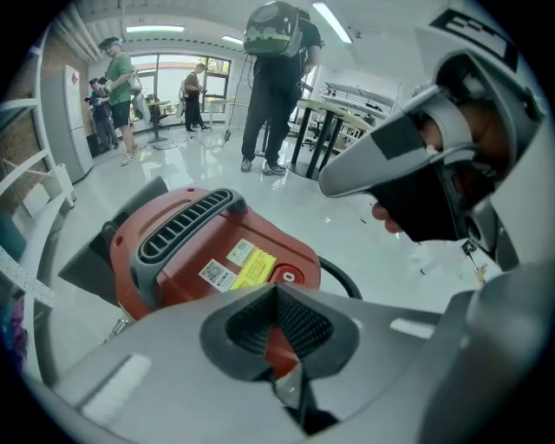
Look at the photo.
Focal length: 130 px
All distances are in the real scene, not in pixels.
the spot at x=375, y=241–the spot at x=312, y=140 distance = 117.4 in
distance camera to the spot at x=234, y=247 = 5.4 in
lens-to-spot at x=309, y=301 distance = 2.9 in
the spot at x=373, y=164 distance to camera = 2.4 in
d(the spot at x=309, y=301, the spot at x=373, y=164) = 3.6 in
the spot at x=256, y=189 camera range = 38.4 in
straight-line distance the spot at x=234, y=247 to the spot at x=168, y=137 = 125.4 in
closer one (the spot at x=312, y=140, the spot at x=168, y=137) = the spot at x=168, y=137
